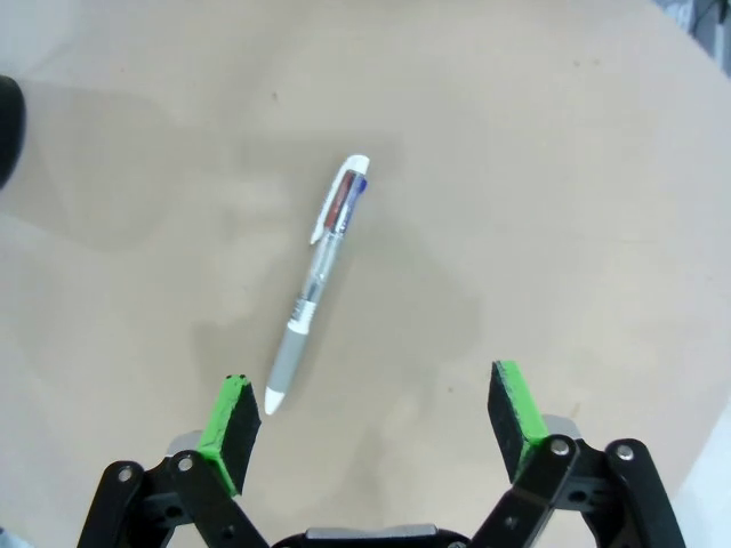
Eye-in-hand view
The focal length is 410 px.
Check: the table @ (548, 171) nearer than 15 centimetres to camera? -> nope
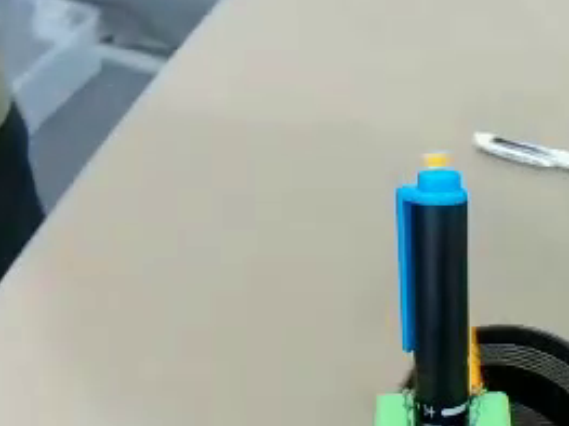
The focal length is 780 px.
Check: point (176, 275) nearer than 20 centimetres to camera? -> nope
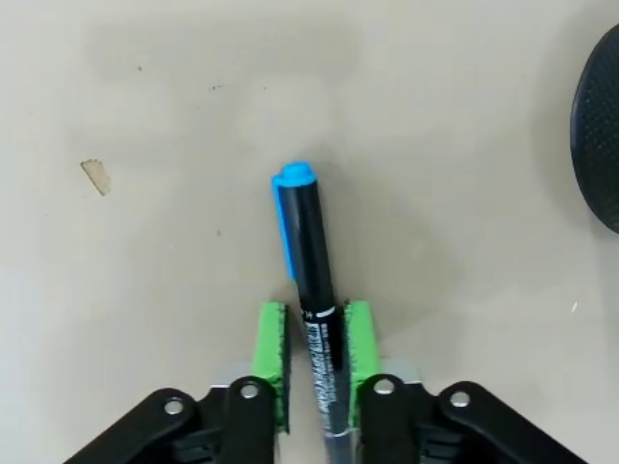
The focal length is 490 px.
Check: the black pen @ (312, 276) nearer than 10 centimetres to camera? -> nope
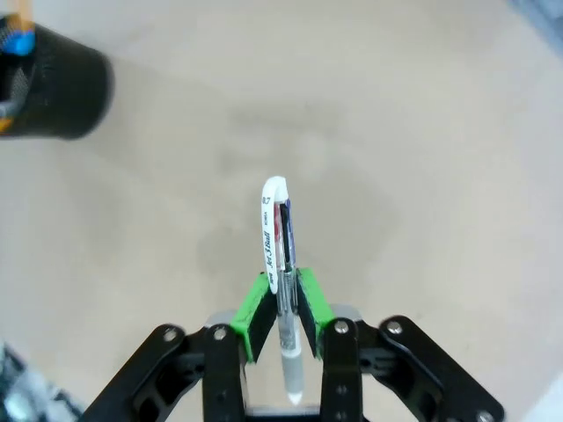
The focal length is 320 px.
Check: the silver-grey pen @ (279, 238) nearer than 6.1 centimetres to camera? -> nope
